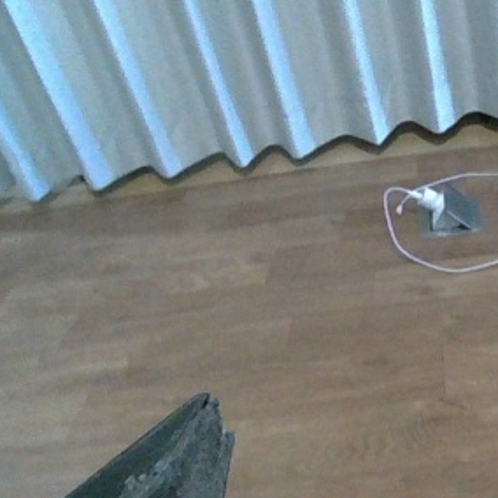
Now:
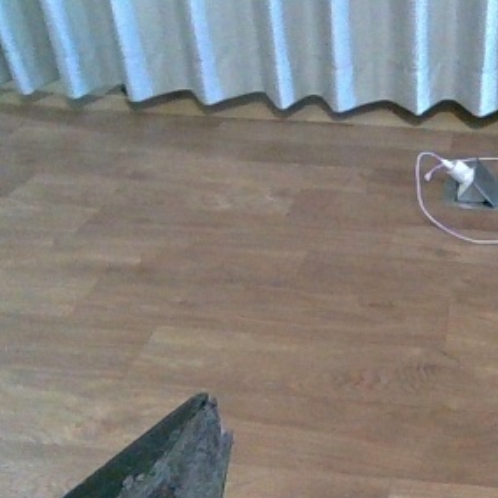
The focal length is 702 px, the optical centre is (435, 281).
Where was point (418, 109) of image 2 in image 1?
[377, 138]
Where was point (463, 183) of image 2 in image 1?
[436, 210]
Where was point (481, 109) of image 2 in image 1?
[440, 125]
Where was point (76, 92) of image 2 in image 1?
[36, 193]
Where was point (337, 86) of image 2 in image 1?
[292, 133]
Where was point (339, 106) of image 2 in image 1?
[298, 151]
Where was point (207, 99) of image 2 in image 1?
[168, 171]
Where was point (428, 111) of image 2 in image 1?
[388, 137]
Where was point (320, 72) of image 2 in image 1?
[272, 121]
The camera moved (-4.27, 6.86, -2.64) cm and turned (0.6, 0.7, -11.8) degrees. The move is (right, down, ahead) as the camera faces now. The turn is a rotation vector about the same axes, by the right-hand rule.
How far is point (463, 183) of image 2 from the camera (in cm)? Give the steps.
Match in image 1: (436, 210)
Lens distortion: small
Corrected for the turn = (436, 210) rotated by (-0.6, -0.7, 11.8) degrees = (441, 218)
Disparity in y = 218 - 183 = 35 px
Pixels from centre = 218 - 281 = -63 px
Depth = (focal length * move down - pixels from centre * move ahead) / disparity = (702 * 6.86 - (-63) * (-2.64)) / 35 = (4815.72 - 166.32) / 35 = 4649.4 / 35 = 132.8 cm
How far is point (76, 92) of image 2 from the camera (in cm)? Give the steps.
Match in image 1: (36, 193)
Lens distortion: small
Corrected for the turn = (36, 193) rotated by (-0.6, -0.7, 11.8) degrees = (51, 119)
Disparity in y = 119 - 92 = 27 px
Pixels from centre = 119 - 281 = -162 px
Depth = (focal length * move down - pixels from centre * move ahead) / disparity = (702 * 6.86 - (-162) * (-2.64)) / 27 = (4815.72 - 427.68) / 27 = 4388.04 / 27 = 162.5 cm
